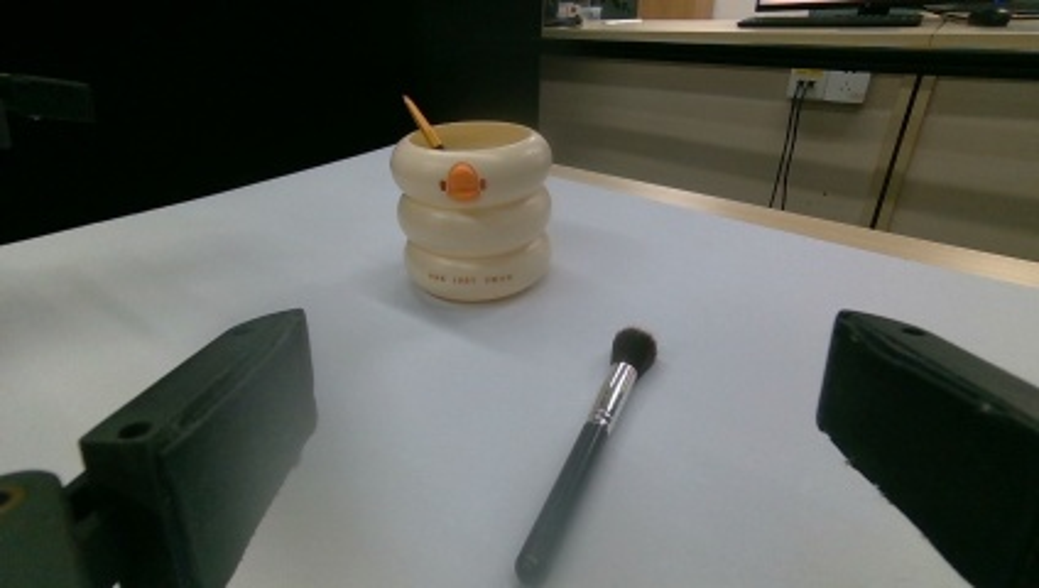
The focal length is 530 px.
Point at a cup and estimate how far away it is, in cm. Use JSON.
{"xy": [474, 204], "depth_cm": 30.8}
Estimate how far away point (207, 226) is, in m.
0.487
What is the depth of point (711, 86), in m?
1.478
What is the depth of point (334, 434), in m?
0.249
